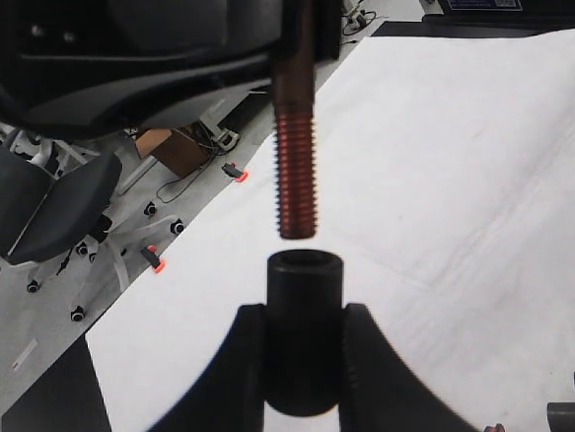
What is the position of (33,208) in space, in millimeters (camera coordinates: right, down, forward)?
(-1046, -33, 2054)

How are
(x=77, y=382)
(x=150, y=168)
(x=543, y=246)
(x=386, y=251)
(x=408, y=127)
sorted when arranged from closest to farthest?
(x=543, y=246) → (x=386, y=251) → (x=408, y=127) → (x=77, y=382) → (x=150, y=168)

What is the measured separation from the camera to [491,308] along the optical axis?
347 mm

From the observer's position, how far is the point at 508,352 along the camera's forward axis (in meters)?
0.32

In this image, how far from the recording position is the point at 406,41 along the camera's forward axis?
63.2 centimetres

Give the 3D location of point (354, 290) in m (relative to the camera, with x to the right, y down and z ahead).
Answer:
(0.059, 0.065, 0.430)

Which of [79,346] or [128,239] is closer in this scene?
[79,346]

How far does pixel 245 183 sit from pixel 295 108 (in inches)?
22.05

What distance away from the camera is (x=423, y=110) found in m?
0.52

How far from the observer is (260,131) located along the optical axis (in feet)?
7.15

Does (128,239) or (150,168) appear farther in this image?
(150,168)

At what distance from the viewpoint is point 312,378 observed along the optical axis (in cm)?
10.7

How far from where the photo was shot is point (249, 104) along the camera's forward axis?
2432 millimetres

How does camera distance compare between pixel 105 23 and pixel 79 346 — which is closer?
pixel 105 23

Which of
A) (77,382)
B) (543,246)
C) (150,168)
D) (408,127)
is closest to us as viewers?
(543,246)

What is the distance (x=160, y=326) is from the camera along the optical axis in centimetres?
56.7

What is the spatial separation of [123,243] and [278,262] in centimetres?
215.4

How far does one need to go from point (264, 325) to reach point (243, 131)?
7.312 feet

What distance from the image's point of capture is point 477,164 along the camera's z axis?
431mm

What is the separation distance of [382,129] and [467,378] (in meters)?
0.30

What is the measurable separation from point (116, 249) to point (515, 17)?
1842 mm

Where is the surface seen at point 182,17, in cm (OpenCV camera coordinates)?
(-1.9, -3.6, 8.7)

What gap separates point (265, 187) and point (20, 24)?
0.52 metres
